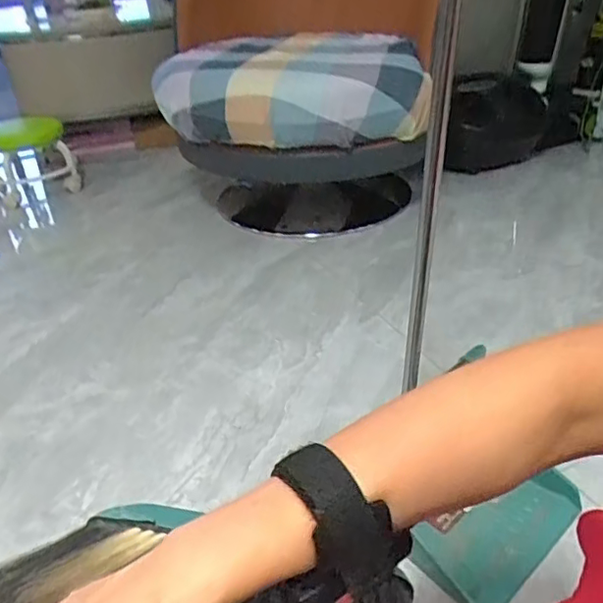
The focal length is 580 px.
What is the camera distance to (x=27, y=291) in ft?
4.54

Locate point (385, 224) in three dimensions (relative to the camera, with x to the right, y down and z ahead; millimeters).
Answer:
(224, -206, 1555)

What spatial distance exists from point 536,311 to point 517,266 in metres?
0.15

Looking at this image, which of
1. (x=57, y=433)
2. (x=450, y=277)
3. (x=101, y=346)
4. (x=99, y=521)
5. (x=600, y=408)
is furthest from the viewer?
(x=450, y=277)

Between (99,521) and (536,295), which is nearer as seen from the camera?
(99,521)

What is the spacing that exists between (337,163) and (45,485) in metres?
0.92

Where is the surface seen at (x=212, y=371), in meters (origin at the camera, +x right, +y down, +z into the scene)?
(-0.165, 0.130, 1.084)

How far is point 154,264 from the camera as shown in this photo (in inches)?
56.80

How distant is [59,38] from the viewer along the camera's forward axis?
7.799 ft

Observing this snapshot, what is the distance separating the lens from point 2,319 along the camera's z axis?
1.26m

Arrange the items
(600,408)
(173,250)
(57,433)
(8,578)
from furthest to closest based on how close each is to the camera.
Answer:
(173,250)
(57,433)
(8,578)
(600,408)

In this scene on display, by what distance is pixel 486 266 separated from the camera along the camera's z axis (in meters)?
1.36

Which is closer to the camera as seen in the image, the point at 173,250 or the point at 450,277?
the point at 450,277

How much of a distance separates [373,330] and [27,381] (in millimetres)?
664

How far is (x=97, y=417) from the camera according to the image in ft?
3.28

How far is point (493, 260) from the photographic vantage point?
1376mm

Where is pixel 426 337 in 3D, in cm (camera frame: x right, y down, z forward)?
(23.4, 6.7, 109.2)

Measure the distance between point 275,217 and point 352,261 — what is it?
256mm

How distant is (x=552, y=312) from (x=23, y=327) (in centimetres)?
111.6

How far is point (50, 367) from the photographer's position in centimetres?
112.4

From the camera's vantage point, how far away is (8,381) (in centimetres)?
109.2

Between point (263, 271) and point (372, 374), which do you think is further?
point (263, 271)

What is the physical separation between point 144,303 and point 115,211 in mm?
702
